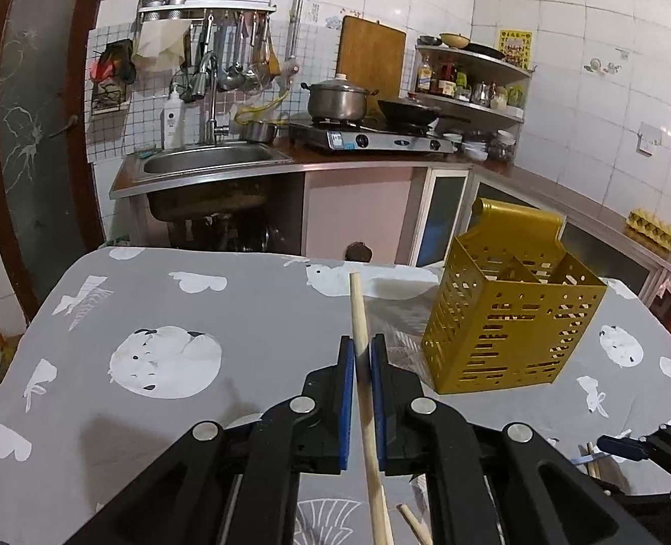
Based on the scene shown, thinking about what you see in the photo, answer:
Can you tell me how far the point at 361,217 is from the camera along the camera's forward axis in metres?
1.246

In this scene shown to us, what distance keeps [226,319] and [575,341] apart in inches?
14.31

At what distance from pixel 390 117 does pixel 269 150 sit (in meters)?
0.626

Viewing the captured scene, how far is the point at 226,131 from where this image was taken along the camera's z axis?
1.170 metres

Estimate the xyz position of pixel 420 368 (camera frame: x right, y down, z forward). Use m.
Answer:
(0.081, 0.093, 0.283)

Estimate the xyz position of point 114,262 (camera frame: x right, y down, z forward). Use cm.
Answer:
(-31.6, -1.3, 36.3)

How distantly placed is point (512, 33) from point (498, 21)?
15.0 cm

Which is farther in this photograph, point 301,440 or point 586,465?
point 586,465

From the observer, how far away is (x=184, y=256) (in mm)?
405

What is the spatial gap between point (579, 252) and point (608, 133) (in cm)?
79.4

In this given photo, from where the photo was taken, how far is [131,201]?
69.4cm

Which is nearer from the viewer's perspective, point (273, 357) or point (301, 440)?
point (301, 440)

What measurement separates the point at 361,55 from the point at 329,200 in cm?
90.7

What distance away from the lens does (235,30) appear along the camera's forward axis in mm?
961

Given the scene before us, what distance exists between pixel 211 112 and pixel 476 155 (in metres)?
1.283

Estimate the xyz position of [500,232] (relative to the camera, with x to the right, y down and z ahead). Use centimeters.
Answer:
(15.0, -3.6, 25.5)

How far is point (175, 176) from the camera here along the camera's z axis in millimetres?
745

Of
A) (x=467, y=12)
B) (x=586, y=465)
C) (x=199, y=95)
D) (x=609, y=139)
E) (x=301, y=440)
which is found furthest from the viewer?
(x=467, y=12)

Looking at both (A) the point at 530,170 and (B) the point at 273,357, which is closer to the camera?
(B) the point at 273,357

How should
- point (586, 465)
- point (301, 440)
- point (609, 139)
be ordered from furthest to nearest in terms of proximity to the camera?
1. point (609, 139)
2. point (586, 465)
3. point (301, 440)

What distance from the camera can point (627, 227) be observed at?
0.929 metres

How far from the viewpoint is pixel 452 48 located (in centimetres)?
133.1

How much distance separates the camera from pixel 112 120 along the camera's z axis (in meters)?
0.924
